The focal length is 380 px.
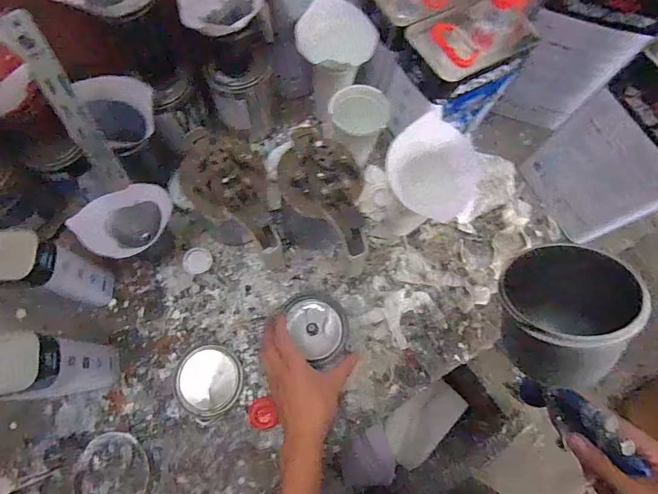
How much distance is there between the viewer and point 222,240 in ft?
1.98

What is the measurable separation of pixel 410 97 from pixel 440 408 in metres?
0.56

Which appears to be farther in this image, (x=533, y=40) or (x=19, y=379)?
(x=533, y=40)

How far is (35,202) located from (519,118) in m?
0.78

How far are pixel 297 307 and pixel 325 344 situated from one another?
6.5 cm

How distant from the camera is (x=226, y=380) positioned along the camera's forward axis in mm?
538

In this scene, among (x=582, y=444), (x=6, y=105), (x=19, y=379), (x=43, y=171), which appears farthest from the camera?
(x=43, y=171)

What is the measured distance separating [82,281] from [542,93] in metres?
0.75

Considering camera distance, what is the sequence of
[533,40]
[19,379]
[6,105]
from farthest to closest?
1. [533,40]
2. [6,105]
3. [19,379]

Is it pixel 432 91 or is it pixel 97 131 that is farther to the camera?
pixel 432 91

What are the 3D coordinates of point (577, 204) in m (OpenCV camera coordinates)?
(0.375, -0.065, 0.623)

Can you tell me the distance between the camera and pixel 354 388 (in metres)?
0.55

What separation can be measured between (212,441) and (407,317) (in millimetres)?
328

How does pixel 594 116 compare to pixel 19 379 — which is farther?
pixel 594 116

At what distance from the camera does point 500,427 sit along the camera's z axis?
0.62 metres

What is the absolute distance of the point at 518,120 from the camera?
2.272ft

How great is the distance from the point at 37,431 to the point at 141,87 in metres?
0.50

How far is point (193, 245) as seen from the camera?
1.972 feet

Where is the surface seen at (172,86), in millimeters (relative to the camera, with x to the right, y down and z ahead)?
(-228, -233, 540)

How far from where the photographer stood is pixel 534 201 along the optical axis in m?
0.68

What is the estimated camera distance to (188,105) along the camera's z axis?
1.864 feet

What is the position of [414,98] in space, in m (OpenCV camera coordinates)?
(0.122, -0.214, 0.571)

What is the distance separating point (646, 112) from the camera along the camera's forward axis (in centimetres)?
48.0
